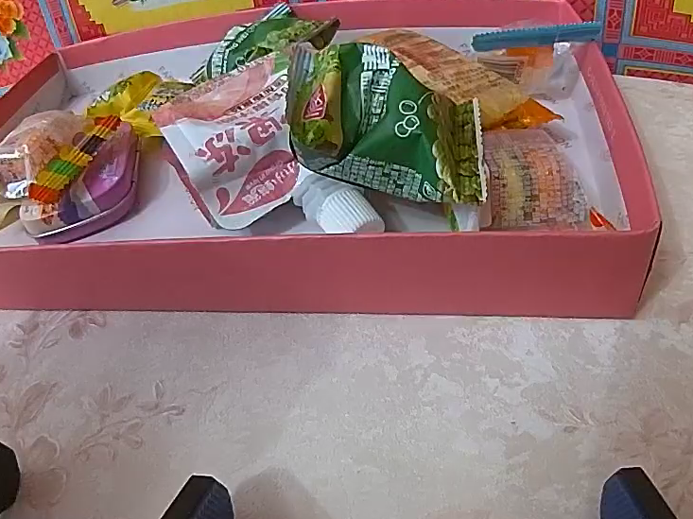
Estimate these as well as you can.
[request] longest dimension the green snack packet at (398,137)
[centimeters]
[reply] 5.4
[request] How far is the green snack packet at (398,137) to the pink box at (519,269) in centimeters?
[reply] 4.7
